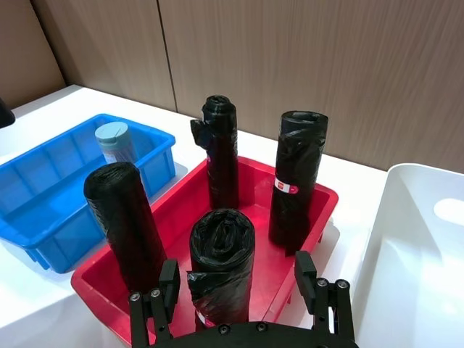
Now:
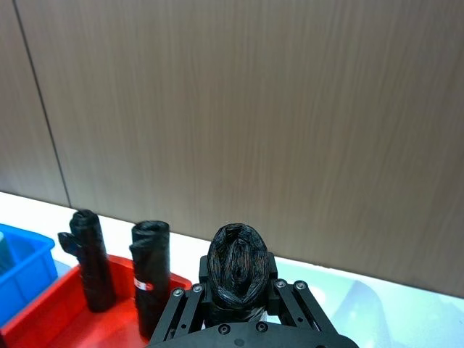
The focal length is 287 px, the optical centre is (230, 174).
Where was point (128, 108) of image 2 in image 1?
out of view
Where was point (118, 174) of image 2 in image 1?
[233, 72]
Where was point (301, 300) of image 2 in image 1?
on the gripper
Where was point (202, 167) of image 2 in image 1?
[345, 61]
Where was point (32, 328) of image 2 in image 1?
[166, 217]
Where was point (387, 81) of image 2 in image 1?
out of view
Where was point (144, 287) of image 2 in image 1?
[288, 189]
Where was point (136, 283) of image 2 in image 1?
[278, 185]
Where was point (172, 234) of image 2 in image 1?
hidden
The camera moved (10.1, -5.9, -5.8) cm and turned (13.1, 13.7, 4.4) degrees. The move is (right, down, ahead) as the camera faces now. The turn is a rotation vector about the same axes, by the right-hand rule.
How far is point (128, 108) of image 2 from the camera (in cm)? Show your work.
Match in image 1: out of view, so can't triangulate
Depth ≈ 51.0 cm
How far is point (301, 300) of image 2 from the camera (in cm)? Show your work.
Match in image 1: it moves with the camera, so can't triangulate
Depth ≈ 13.1 cm
